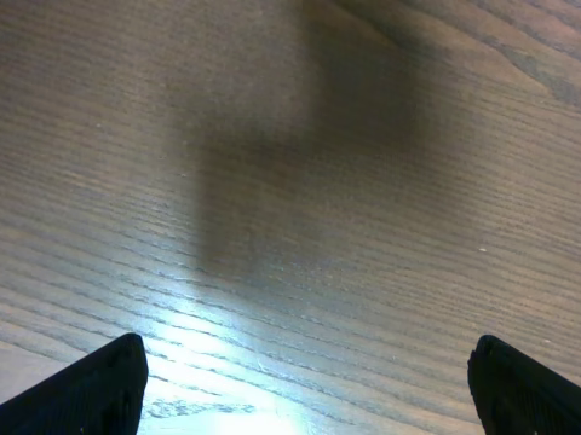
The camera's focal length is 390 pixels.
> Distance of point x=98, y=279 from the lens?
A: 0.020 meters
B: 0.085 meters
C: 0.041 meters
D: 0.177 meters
D
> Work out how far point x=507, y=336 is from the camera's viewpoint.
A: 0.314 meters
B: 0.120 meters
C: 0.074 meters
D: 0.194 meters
D
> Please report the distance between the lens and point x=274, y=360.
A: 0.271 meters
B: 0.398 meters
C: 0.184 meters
C
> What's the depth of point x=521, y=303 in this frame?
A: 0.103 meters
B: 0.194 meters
B
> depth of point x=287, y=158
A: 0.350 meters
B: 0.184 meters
B
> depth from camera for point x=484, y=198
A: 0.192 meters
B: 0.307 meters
A
